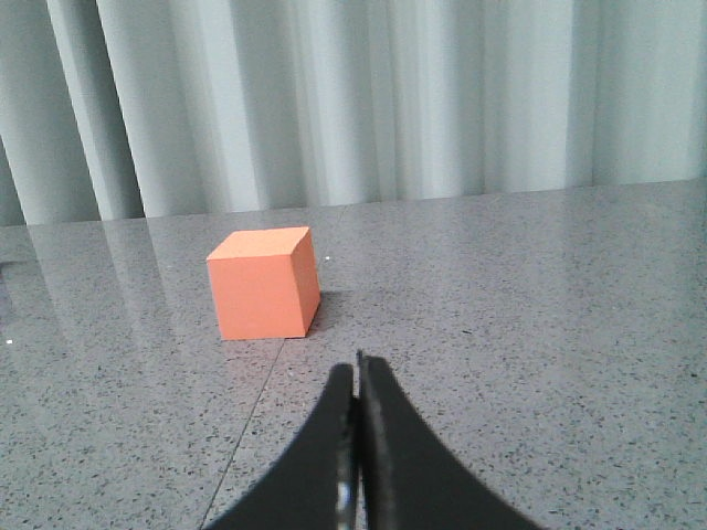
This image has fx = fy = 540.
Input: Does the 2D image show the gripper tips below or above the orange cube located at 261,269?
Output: below
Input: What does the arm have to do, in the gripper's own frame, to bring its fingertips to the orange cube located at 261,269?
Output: left 64 mm, down 67 mm, forward 236 mm
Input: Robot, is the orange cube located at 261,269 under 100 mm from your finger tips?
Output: no
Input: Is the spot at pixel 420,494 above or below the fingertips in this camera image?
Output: below
